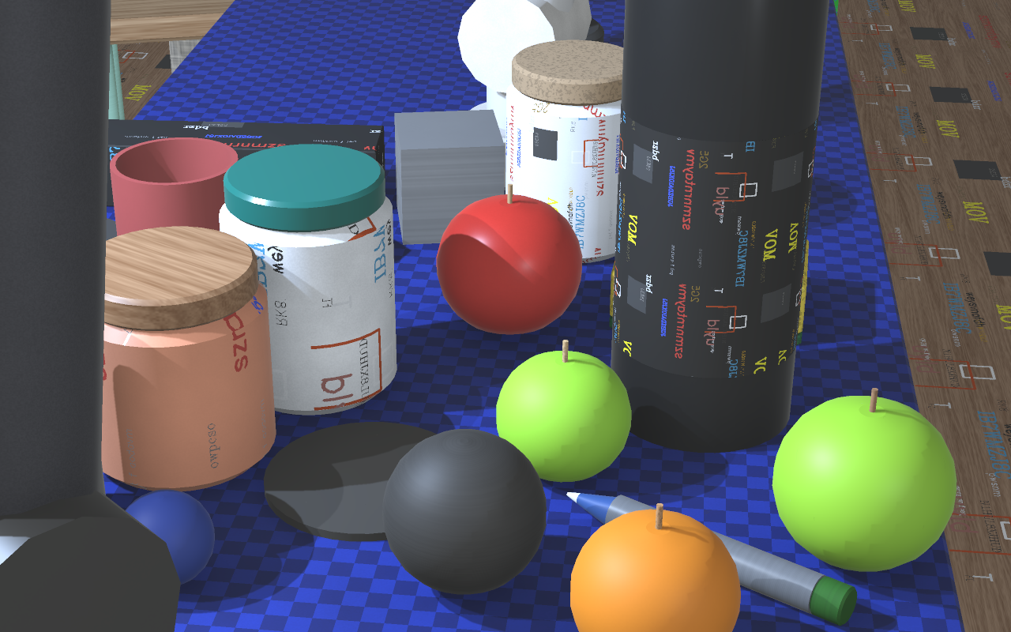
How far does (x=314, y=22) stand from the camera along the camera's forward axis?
1.376 m

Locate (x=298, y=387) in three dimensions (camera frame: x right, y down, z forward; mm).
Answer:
(-99, 34, 812)

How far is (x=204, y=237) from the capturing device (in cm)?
77.6

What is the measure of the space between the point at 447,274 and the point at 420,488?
0.226 metres

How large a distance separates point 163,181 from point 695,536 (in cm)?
43.5

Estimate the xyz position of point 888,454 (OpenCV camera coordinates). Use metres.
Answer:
(0.152, 0.055, 0.678)

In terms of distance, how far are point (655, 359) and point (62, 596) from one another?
1.216 ft

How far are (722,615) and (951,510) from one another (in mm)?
127

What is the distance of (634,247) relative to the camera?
77.1cm

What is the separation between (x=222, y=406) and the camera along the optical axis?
2.453ft

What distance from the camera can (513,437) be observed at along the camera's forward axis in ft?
2.470

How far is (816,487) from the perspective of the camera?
0.684 m

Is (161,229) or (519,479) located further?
(161,229)

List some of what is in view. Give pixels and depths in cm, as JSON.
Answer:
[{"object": "jar", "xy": [568, 135], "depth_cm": 93.7}]

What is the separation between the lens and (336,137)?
1.042 meters

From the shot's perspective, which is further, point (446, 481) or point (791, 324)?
point (791, 324)

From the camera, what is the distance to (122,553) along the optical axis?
1.580 ft
